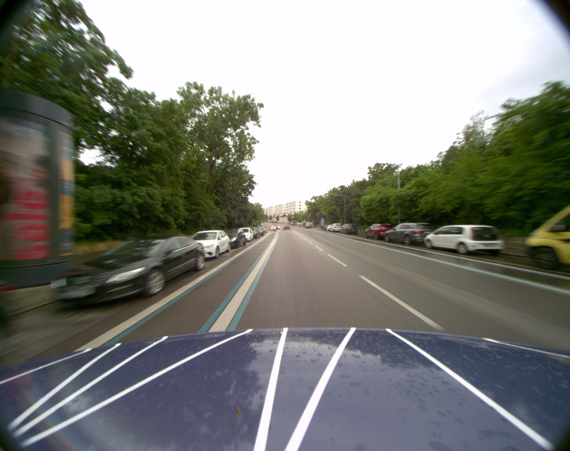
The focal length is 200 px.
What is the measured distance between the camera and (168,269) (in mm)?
5448

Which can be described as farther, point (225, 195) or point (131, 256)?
point (225, 195)

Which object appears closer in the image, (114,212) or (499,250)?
(499,250)

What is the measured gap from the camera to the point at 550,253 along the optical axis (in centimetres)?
645

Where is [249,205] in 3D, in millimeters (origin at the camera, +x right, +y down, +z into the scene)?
(-8788, -5265, 48048)

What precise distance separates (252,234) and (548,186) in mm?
20530

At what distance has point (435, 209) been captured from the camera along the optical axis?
1892 centimetres

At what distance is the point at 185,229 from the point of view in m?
23.1

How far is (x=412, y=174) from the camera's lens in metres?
22.8

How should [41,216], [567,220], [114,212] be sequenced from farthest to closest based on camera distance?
[114,212], [567,220], [41,216]

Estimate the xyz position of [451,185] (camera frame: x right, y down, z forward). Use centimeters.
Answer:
(1064, -267, 1287)

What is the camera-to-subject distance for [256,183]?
151 ft

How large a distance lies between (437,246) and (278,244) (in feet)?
36.8

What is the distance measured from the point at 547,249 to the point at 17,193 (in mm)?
15057

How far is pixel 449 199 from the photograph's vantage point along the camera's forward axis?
14253mm

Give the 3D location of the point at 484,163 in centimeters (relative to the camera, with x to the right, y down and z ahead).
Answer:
(1396, -450, 1408)

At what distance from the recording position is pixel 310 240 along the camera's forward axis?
2095 centimetres

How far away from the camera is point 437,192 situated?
1506 centimetres

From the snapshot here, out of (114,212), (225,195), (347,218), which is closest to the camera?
(114,212)

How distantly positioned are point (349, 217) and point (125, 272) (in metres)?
45.8

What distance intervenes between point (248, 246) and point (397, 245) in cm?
1198

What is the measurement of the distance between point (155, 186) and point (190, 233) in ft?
32.6
